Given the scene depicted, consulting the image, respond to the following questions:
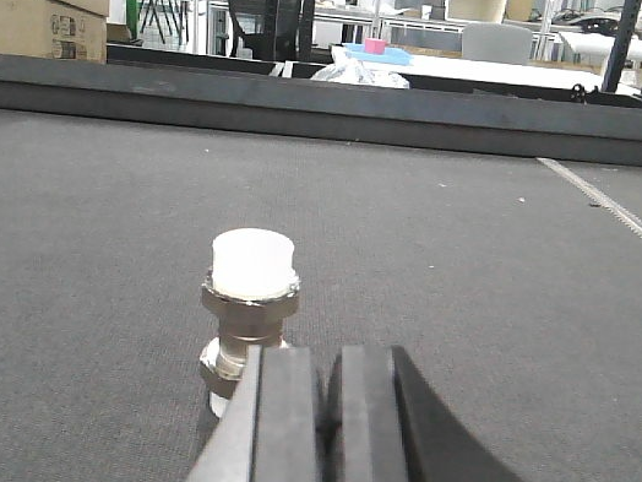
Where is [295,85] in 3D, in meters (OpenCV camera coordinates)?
(-0.038, -0.235, 0.909)

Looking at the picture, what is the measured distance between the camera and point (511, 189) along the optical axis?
737 millimetres

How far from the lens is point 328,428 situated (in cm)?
9.5

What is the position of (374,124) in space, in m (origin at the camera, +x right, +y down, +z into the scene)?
(0.082, -0.179, 0.925)

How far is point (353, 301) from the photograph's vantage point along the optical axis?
0.444m

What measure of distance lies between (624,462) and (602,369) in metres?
0.090

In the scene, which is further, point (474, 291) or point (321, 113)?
point (321, 113)

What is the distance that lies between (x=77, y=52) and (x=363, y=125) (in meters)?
0.527

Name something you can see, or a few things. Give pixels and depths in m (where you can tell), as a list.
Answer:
- white cap (254, 264): 0.311 m
- white table (462, 69)

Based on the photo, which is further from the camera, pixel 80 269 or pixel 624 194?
pixel 624 194

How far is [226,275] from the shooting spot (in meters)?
0.314

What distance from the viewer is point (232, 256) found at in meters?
0.311

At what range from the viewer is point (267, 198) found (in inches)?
24.33

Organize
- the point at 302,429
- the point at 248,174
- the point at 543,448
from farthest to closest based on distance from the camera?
the point at 248,174
the point at 543,448
the point at 302,429

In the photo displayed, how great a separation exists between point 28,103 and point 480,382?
82.7 centimetres

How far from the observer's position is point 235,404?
9.7cm

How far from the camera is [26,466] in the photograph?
277 mm

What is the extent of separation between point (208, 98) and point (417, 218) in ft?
1.459
